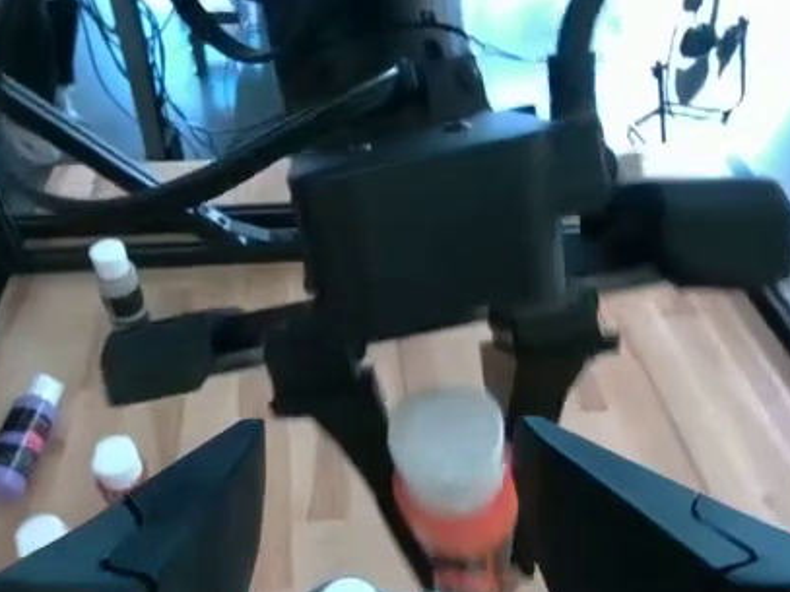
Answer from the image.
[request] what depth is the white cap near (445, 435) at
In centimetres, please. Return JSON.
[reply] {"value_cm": 15.2}
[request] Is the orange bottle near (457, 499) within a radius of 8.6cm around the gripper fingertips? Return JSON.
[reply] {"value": true}
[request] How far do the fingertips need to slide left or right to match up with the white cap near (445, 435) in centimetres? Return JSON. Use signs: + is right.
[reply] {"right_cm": 1.3}
